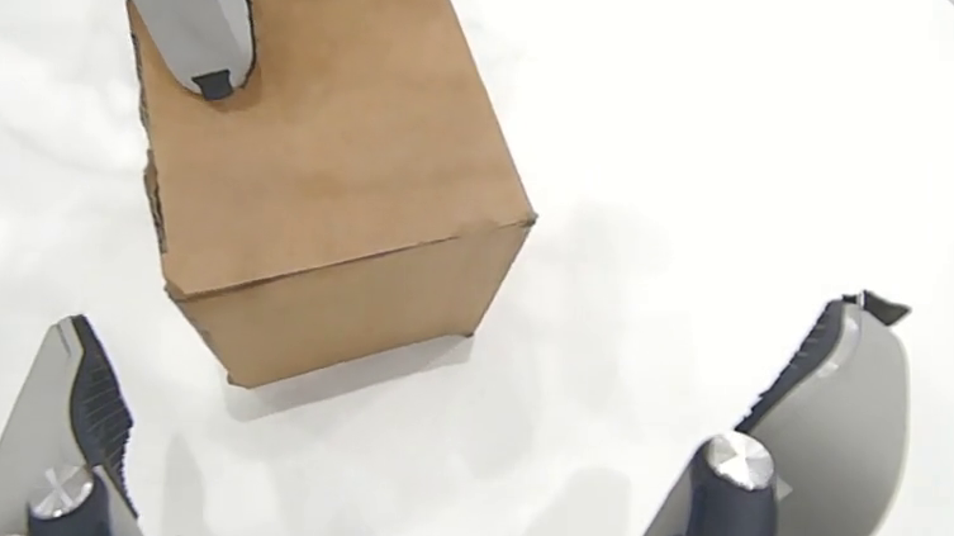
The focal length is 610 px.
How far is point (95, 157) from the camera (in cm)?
23.0
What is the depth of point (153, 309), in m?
0.209
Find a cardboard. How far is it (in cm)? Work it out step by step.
Pixel: (347, 208)
Edge pixels: (149, 204), (502, 133)
Size in pixels = √((502 − 149)² + (204 − 133)²) = 360 px
True size ≈ 8.1 cm
Distance from the camera = focal length × true size ÷ size in pixels = 610 × 8.1 ÷ 360 = 13.7 cm
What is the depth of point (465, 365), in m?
0.207
